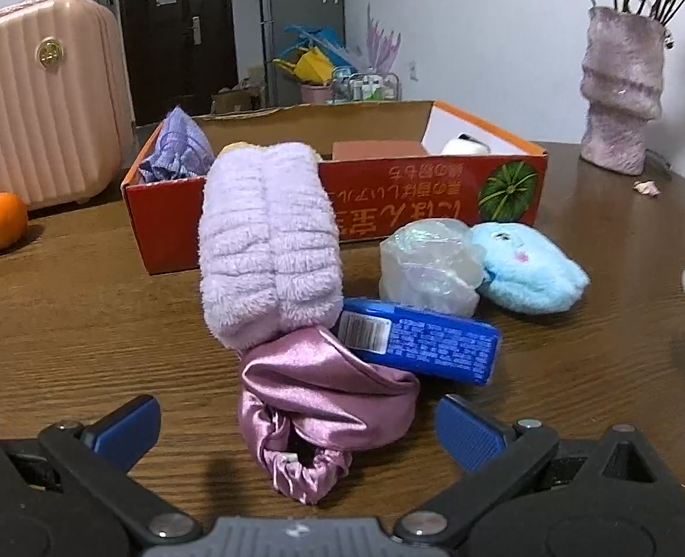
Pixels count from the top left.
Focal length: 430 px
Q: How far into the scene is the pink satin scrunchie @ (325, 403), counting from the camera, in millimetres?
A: Maybe 153 millimeters.
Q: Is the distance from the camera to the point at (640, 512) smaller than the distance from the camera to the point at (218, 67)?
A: yep
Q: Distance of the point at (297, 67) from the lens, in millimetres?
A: 2419 millimeters from the camera.
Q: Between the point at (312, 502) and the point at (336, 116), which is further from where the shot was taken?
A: I think the point at (336, 116).
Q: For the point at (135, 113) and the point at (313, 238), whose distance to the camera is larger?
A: That would be the point at (135, 113).
